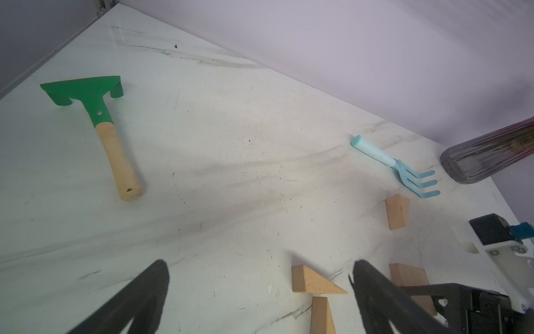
How big is the gap between the gripper tips and the wedges seen at (313, 282)? Use cm. No need to be exact. Tell me briefly. Close to 15 cm.
Give me the depth of the green-headed toy hammer seen at (96, 115). Use cm. No need to be exact. Tell me briefly. 21 cm, roughly.
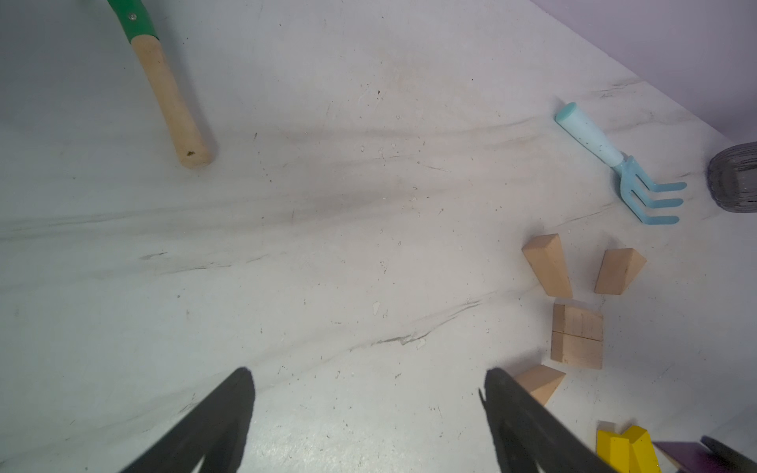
How big is the gap between the gripper tips and the toy hammer seen at (168, 93)? Use cm. No need to be exact. Tell me briefly. Close to 23 cm.
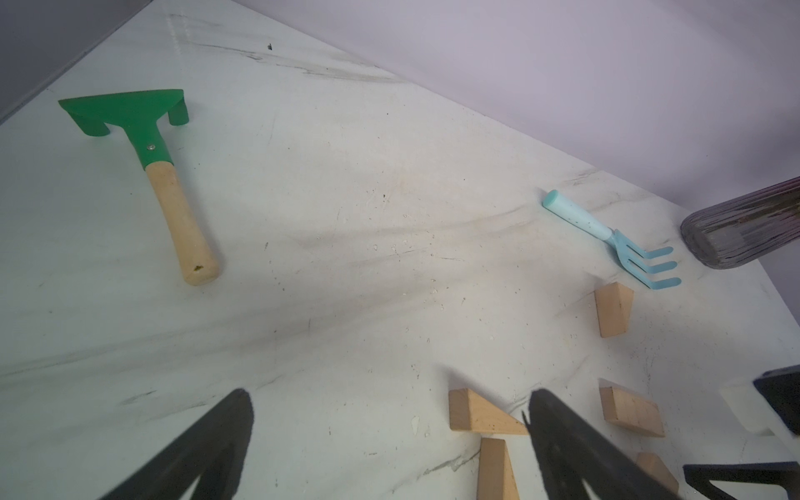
How big is the gap between the gripper tips and the green-headed hammer seen at (129, 117)? Use cm. No need to be exact. Tell me briefly. Close to 26 cm.
